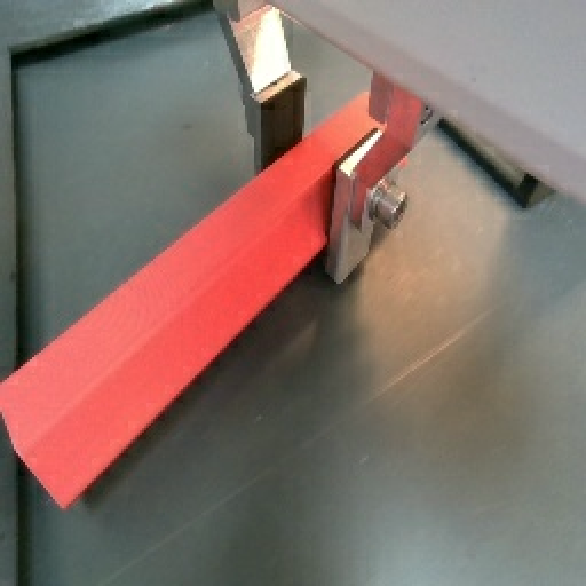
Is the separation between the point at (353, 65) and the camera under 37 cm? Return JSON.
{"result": true}
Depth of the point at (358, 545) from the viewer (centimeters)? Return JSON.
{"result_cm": 10.0}
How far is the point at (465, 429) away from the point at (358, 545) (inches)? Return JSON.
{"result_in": 1.8}
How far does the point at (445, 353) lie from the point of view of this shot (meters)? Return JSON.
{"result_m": 0.128}
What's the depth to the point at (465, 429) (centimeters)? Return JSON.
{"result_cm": 11.5}
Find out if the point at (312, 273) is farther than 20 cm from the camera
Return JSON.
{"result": false}
